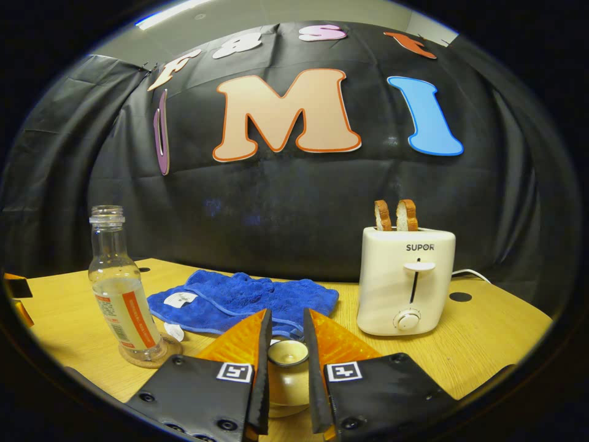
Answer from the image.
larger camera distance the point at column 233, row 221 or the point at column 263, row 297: the point at column 233, row 221
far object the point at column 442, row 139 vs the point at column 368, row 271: the point at column 442, row 139
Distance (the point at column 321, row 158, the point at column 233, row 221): 29.5 centimetres
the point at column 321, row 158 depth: 43.4 centimetres
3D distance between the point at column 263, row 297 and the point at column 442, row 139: 58.1 centimetres
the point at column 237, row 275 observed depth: 47.9 centimetres
